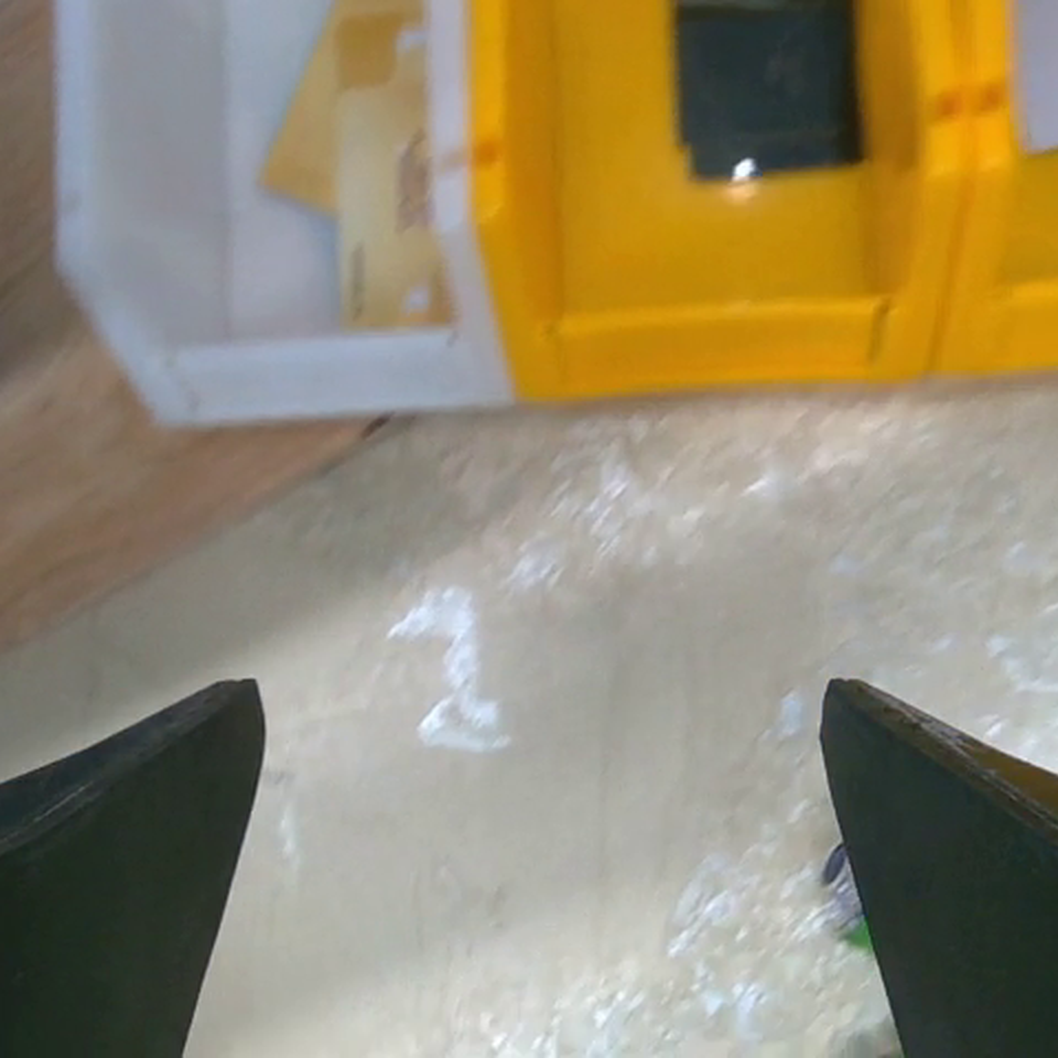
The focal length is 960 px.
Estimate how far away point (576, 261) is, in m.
0.317
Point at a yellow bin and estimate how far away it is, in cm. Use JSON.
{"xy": [594, 232], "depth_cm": 31.7}
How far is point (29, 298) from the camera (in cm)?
36.0
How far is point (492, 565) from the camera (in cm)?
33.7
